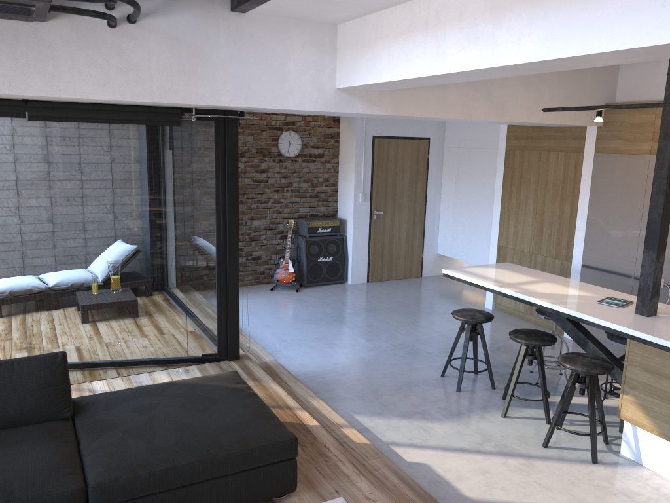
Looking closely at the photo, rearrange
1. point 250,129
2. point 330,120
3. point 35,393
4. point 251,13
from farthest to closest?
point 330,120 → point 250,129 → point 251,13 → point 35,393

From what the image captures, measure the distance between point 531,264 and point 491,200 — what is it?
1534 millimetres

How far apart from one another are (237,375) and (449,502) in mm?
1496

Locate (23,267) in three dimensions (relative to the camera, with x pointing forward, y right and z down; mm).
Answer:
(4456, -2395, 55)

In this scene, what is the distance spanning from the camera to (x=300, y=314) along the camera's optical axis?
6.92m

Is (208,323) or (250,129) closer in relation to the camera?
(208,323)

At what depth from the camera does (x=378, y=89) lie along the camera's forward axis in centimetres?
430

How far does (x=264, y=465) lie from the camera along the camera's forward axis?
2.94 metres

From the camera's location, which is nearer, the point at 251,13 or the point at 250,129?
the point at 251,13

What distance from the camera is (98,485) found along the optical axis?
254 cm

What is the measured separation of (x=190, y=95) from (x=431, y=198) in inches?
220

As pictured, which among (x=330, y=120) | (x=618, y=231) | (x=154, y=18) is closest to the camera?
(x=154, y=18)

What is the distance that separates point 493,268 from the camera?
17.9ft

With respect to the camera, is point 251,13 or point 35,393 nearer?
point 35,393

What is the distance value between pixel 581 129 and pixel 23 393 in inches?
217

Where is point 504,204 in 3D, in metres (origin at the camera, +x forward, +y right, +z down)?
(7.03, 2.05, -0.68)

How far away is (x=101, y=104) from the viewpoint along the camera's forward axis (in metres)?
4.00

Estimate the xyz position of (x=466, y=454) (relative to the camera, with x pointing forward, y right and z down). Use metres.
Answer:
(3.91, 0.88, 1.30)

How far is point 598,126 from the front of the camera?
5750 millimetres

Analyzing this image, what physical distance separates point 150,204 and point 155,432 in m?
2.15

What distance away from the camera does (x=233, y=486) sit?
9.36 feet

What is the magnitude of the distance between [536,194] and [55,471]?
18.3 ft

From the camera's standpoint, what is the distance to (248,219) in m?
8.00
